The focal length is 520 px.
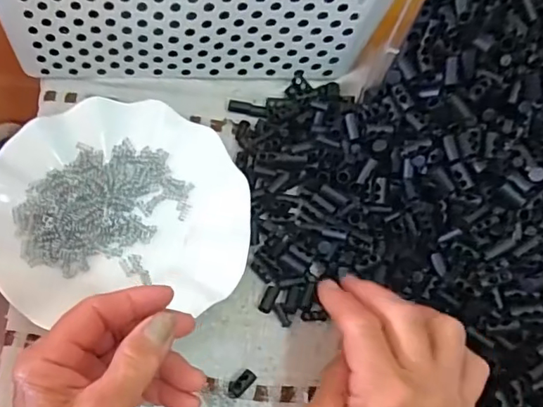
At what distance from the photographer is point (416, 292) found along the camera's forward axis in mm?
379

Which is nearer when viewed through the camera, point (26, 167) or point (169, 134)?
point (26, 167)

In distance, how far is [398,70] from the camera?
0.39 meters

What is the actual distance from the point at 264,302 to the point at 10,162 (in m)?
0.20

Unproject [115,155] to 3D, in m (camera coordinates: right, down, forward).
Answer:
(-0.117, -0.036, 0.385)

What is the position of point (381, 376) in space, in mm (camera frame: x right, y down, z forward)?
(55, 90, 279)

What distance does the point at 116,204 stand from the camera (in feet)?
1.21

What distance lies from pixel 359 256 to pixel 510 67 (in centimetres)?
15.2

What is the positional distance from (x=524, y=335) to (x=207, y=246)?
0.670 feet

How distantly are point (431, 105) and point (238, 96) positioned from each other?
0.462ft

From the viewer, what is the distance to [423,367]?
0.29m

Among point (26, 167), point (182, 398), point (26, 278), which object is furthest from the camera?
point (26, 167)

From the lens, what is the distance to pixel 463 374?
0.31 metres

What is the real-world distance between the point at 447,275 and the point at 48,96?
1.067ft

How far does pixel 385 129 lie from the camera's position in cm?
38.9

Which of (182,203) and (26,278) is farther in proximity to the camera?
(182,203)

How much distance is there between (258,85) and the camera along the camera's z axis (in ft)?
1.47

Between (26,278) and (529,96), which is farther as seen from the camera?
(529,96)

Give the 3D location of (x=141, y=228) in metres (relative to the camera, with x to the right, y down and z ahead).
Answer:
(-0.092, 0.017, 0.364)

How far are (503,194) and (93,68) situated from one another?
30.4 centimetres

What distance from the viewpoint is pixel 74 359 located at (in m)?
0.24

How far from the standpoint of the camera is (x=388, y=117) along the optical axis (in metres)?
0.40

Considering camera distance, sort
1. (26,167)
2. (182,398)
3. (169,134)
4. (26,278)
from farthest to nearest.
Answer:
(169,134) → (26,167) → (26,278) → (182,398)
